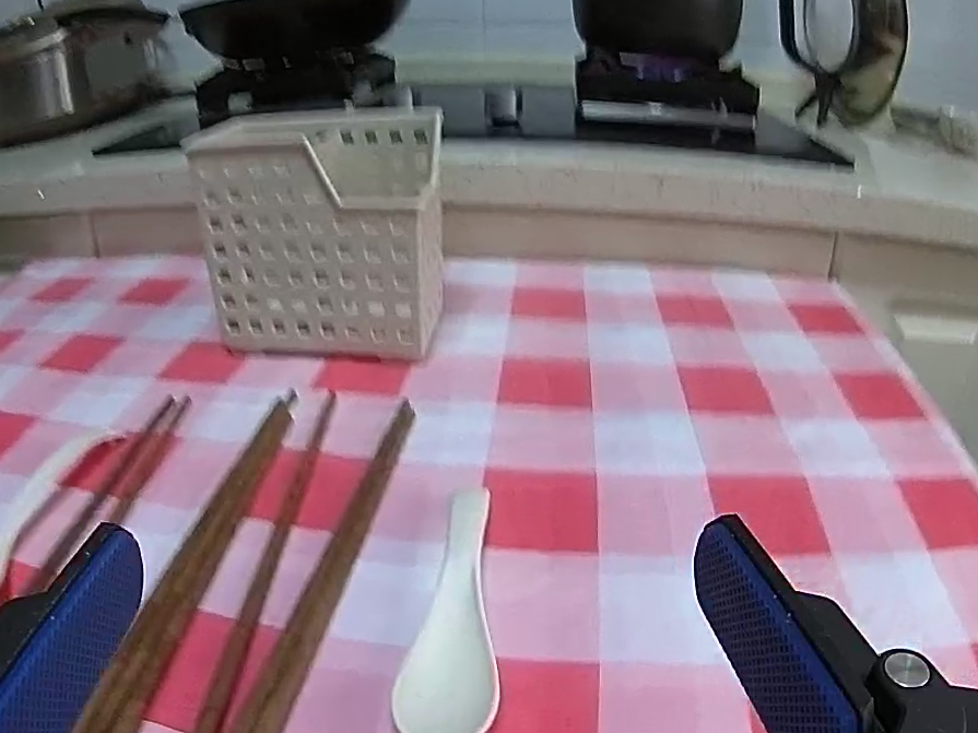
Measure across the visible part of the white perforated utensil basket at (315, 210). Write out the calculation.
Actual size ≈ 16.3 cm
Opposite edges: (311, 115), (314, 353)
Apparent size = sqrt((314 - 311)^2 + (353 - 115)^2) = 238 px
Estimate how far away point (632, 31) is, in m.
0.672
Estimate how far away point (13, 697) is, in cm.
6.4
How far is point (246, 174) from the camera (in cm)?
38.6
